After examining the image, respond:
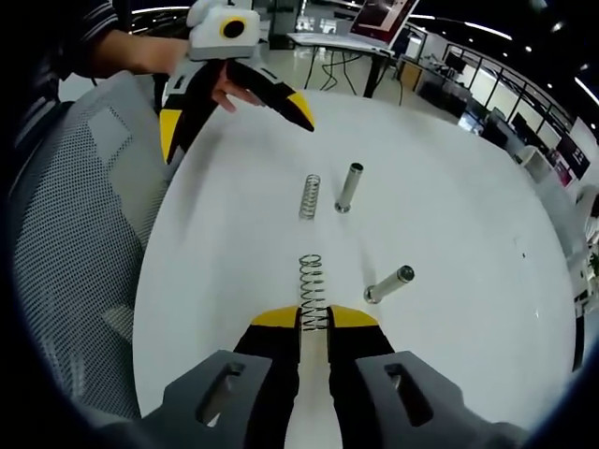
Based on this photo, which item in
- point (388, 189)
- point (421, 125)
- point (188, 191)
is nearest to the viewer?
point (188, 191)

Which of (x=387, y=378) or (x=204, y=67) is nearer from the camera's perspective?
(x=387, y=378)

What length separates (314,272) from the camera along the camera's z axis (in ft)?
0.545

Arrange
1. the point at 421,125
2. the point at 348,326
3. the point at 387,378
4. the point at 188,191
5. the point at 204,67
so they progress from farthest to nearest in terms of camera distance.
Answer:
the point at 421,125
the point at 188,191
the point at 204,67
the point at 348,326
the point at 387,378

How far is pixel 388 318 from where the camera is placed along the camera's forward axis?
146 mm

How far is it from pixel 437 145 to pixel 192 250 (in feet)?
1.600

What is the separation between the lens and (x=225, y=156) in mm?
244

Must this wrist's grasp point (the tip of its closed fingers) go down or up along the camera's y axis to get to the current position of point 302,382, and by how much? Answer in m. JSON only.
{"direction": "down", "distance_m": 0.058}

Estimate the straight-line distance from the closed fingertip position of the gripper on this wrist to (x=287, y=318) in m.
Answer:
0.036

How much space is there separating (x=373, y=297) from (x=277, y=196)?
0.139 m

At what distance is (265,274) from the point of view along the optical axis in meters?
0.160

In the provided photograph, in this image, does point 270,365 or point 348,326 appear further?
point 348,326

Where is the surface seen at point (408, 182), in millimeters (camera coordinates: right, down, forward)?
(144, -55, 253)

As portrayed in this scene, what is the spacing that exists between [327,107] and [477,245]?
382 mm

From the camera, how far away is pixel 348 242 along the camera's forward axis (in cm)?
18.7

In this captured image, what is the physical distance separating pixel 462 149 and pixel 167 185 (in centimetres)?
65.0

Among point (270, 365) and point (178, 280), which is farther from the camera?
point (178, 280)

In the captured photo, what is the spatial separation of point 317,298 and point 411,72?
16.423ft

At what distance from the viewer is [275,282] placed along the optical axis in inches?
6.19

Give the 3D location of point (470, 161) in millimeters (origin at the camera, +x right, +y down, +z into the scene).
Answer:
(406, -151, 353)

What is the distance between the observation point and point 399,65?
10.521 feet

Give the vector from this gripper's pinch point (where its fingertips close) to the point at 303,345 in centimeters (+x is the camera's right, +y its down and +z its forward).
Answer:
(-0.7, 3.2, 0.4)

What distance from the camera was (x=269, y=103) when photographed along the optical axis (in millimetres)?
192

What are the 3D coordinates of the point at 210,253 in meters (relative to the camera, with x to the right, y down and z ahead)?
(-0.089, 0.029, 0.164)

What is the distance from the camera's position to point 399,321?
0.145 meters

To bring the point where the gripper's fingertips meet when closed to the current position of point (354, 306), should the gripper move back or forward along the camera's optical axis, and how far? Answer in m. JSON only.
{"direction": "forward", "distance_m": 0.026}

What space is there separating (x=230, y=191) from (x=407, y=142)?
0.326m
